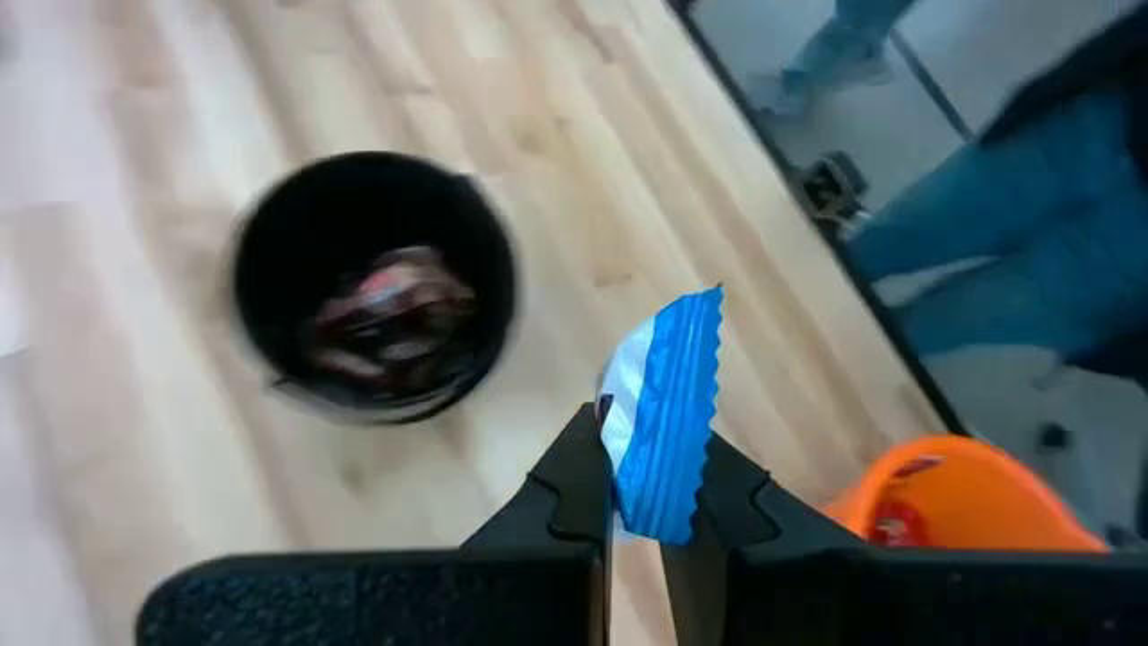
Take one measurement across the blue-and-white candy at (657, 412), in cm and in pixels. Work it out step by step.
Actual span ~ 1.6 cm
Edge pixels: (604, 409), (713, 417)
Span in the image = sqrt((713 - 604)**2 + (417 - 409)**2) = 109 px
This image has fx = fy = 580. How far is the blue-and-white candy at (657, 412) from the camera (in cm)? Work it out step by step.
Distance = focal length * actual span / span in the image = 580 * 1.6 / 109 = 8.5 cm
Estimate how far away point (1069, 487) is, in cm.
154.8
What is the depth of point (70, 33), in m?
0.42
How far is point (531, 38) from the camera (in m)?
0.54
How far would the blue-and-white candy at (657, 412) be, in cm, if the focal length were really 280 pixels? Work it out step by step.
Distance = focal length * actual span / span in the image = 280 * 1.6 / 109 = 4.1 cm
